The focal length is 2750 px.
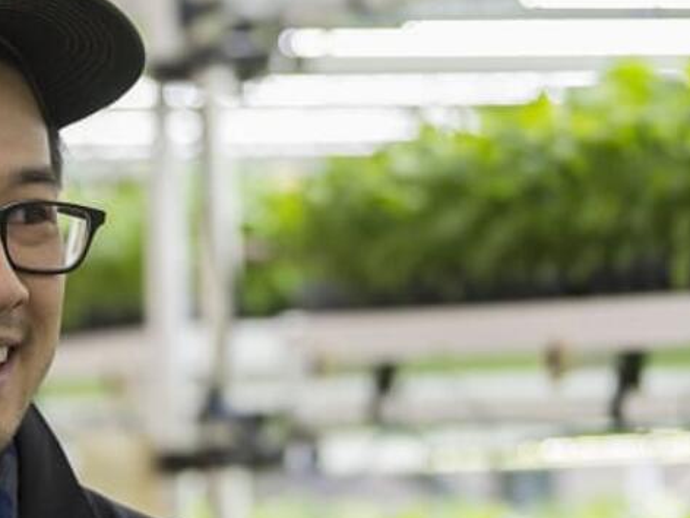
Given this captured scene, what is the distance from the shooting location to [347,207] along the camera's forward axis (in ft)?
15.9

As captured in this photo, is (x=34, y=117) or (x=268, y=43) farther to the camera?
(x=268, y=43)

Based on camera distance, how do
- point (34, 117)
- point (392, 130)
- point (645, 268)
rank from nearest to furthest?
1. point (34, 117)
2. point (645, 268)
3. point (392, 130)

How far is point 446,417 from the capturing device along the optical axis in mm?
4821

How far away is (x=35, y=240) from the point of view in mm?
2013

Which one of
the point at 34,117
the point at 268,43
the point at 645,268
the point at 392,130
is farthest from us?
the point at 392,130

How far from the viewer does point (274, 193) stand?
519 cm

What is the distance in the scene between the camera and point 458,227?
454 centimetres

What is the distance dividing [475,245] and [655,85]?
487 millimetres

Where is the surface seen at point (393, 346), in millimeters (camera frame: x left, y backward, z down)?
(-85, -4780, 151)

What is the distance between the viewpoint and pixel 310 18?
5.14 m

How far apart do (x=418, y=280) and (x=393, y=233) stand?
0.09 m

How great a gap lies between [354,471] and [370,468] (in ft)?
0.17

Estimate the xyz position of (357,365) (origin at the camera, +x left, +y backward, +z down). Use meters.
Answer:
(-0.02, -5.11, 0.20)

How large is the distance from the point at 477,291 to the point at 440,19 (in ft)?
3.17

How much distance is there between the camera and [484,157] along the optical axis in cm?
449

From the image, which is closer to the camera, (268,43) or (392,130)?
(268,43)

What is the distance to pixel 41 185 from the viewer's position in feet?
6.63

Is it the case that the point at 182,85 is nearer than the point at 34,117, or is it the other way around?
the point at 34,117

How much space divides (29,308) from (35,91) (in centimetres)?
19

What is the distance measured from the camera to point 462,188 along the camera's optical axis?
4556 mm

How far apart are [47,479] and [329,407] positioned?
3161mm

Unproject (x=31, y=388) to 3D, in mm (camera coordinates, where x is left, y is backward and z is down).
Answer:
(229, -2002, 94)
